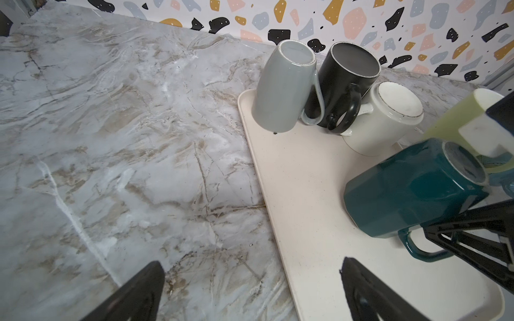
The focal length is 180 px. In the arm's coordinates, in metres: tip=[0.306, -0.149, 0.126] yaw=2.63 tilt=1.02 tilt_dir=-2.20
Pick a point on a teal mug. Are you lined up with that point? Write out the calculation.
Teal mug: pixel (411, 189)
Where the gripper would land, going straight down: (234, 276)
Gap right in the picture ≈ 0.160 m
Gap up in the picture ≈ 0.066 m
Picture right, in the arm's axes = (cos(yaw), sin(yaw)) = (cos(2.63), sin(2.63)) = (-0.872, 0.490)
Picture up, in the arm's axes = (-sin(yaw), cos(yaw)) = (-0.490, -0.872)
Move = gap right × picture right + gap up × picture up = 0.160 × (-0.872, 0.490) + 0.066 × (-0.490, -0.872) = (-0.172, 0.021) m
New position = tip + move = (0.306, -0.149) + (-0.172, 0.021) = (0.134, -0.128) m
Distance to move = √((-0.172)² + 0.021²) = 0.173 m
Lined up (within 0.02 m)? 0.173 ≥ 0.02, so no
